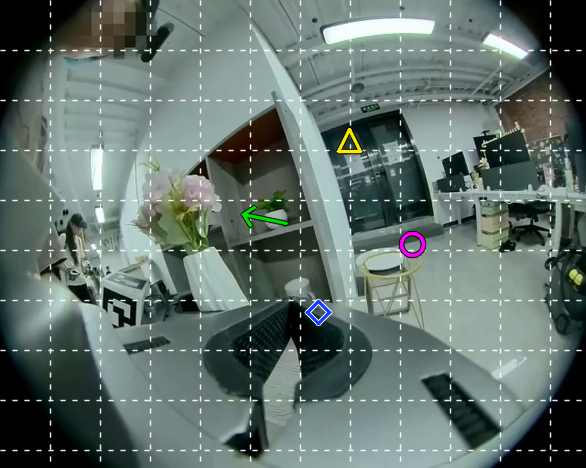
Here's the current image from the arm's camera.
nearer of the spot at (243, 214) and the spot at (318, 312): the spot at (318, 312)
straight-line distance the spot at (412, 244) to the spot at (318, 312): 3.236 m
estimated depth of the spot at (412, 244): 2.265 m
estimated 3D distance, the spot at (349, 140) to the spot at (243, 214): 3.257 m
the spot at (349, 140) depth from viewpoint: 2.624 m
